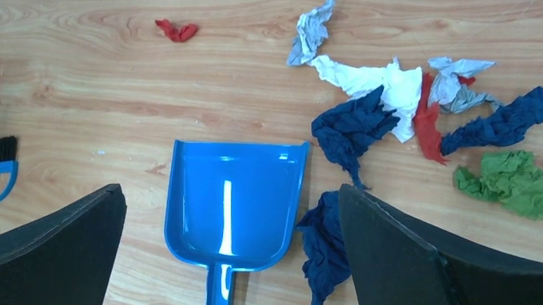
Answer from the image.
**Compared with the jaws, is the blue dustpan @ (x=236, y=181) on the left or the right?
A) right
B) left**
A

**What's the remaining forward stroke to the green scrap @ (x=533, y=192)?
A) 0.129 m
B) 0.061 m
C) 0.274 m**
B

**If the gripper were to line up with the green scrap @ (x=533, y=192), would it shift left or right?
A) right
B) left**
A

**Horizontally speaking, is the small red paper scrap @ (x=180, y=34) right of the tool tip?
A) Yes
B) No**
B

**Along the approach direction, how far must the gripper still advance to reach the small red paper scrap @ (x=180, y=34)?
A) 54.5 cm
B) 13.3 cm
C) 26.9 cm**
C

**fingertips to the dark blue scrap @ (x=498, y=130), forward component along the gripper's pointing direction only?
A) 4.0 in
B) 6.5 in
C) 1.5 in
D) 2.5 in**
A

